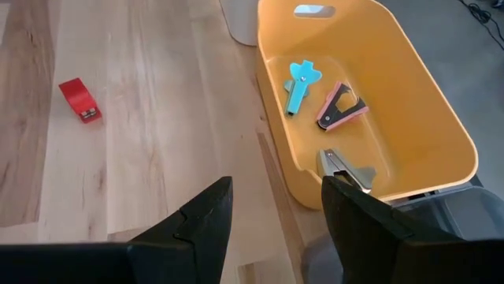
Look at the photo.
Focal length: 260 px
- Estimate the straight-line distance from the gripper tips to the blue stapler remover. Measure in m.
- 0.166 metres
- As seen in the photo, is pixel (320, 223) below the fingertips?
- Yes
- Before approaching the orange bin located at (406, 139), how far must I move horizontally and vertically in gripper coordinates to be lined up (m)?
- Right 0.135 metres / down 0.029 metres
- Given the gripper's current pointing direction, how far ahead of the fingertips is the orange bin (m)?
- 0.138 metres
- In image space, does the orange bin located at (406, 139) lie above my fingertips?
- Yes
